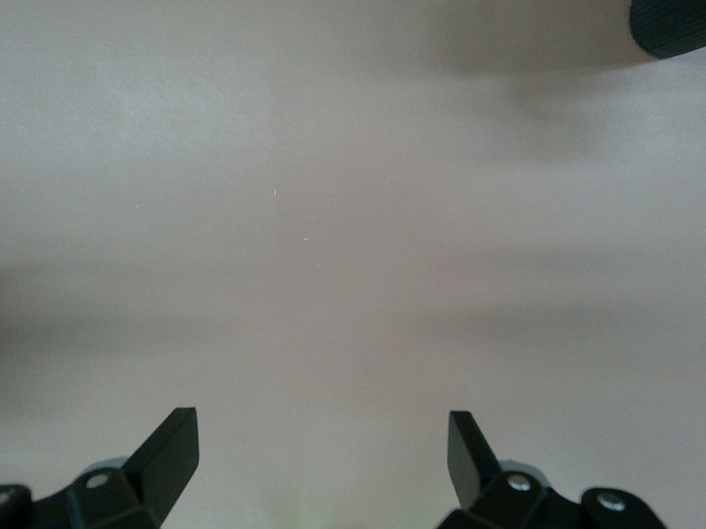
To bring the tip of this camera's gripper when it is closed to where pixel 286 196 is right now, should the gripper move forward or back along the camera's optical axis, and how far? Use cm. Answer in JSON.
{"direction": "forward", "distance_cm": 35.6}

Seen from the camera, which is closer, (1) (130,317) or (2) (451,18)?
(2) (451,18)

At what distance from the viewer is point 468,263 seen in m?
0.535

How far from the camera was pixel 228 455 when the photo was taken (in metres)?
0.610

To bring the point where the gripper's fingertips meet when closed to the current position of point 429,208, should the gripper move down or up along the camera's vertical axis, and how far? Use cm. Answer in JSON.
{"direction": "up", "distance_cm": 13.0}

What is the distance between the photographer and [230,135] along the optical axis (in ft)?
1.654

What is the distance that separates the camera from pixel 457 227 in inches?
20.66

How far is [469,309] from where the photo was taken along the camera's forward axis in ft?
1.803

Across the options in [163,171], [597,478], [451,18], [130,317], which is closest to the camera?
[451,18]

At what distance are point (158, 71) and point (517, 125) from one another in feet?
1.383

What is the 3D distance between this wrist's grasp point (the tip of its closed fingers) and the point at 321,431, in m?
0.467

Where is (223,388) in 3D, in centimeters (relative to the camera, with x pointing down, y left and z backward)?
(16.8, 18.2, -58.4)

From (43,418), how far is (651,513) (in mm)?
736

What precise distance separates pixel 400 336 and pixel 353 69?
33.1cm

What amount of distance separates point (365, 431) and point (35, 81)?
0.601 meters

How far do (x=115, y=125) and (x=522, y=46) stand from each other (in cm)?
48.0

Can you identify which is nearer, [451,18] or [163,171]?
[451,18]

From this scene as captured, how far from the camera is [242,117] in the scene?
19.65 inches

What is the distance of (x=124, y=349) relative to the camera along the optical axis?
57.3cm

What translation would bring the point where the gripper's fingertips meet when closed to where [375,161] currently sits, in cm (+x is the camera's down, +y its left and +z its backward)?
(-18.5, -3.4, -34.4)

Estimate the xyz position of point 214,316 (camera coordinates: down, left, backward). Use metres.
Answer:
(0.066, 0.185, -0.559)

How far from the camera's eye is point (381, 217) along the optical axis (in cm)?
52.4

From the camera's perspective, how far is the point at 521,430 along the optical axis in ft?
1.934

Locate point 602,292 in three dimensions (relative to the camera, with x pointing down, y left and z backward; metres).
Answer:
(0.034, -0.315, -0.540)

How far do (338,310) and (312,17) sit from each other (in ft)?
1.134

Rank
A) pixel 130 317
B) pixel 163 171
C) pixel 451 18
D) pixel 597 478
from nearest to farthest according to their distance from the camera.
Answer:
pixel 451 18, pixel 163 171, pixel 130 317, pixel 597 478

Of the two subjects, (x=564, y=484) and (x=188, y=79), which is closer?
(x=188, y=79)
